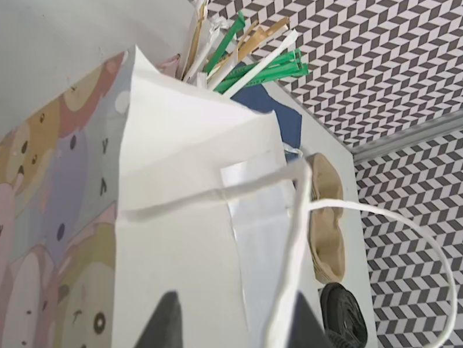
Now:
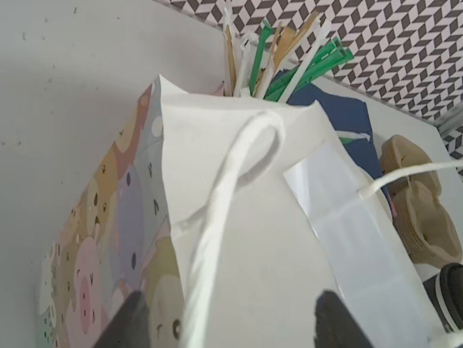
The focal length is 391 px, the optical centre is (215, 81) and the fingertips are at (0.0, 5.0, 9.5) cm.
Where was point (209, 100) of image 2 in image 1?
[176, 85]
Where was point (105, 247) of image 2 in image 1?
[26, 203]
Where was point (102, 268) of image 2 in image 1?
[18, 224]
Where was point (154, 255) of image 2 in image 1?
[89, 237]
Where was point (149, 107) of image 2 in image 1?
[117, 77]
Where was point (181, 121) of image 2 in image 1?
[144, 99]
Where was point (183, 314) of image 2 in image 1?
[111, 309]
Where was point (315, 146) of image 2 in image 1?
[258, 153]
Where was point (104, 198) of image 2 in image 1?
[36, 150]
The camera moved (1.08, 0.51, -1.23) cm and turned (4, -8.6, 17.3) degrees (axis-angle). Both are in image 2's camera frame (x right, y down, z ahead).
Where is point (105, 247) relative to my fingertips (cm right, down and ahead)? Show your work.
In image 1: (26, 203)
Lens distortion: small, but non-square pixels can throw off triangulation
Estimated depth: about 19.3 cm
Right of the camera: about -5.5 cm
Down from the camera: about 7.7 cm
From the fingertips = (right, down, depth) - fingertips = (-5.5, 7.7, 19.3) - (0.0, 5.0, 9.5) = (-5.5, 2.7, 9.8) cm
Is that point where the fingertips would close? no
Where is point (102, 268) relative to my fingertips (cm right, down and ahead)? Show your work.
In image 1: (18, 224)
Lens distortion: small, but non-square pixels can throw off triangulation
Estimated depth: about 19.0 cm
Right of the camera: about -5.5 cm
Down from the camera: about 8.5 cm
From the fingertips = (right, down, depth) - fingertips = (-5.5, 8.5, 19.0) - (0.0, 5.0, 9.5) = (-5.5, 3.5, 9.5) cm
Is that point where the fingertips would close? no
